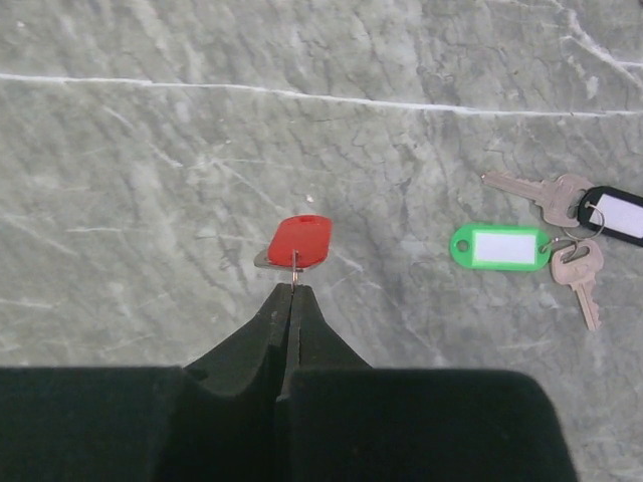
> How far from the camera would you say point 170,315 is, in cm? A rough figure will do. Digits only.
25
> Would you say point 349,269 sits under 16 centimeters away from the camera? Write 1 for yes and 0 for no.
0
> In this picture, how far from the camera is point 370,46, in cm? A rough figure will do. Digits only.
19
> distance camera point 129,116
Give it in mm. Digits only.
209
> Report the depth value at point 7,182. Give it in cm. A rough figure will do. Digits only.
22
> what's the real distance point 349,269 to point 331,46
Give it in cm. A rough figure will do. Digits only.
11
